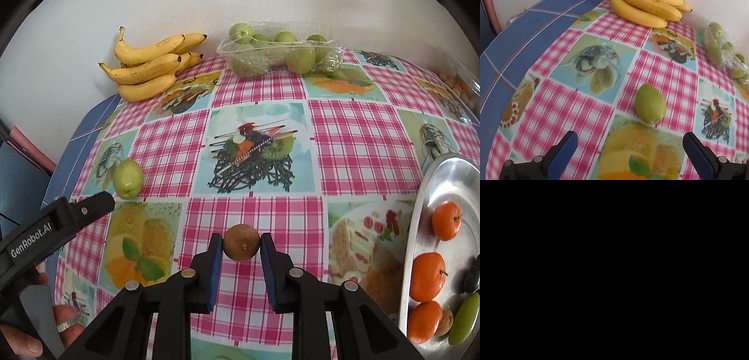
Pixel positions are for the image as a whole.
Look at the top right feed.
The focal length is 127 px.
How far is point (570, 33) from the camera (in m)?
0.23
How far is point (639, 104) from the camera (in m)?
0.15
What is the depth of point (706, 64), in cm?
25.2
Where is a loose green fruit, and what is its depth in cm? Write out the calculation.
Location: (650, 106)
Opposite edges: (635, 94), (664, 115)
Span in the image = sqrt((664 - 635)^2 + (115 - 94)^2) = 36 px
Actual span ≈ 4.5 cm
Distance from the camera = focal length * actual span / span in the image = 127 * 4.5 / 36 = 15.9 cm
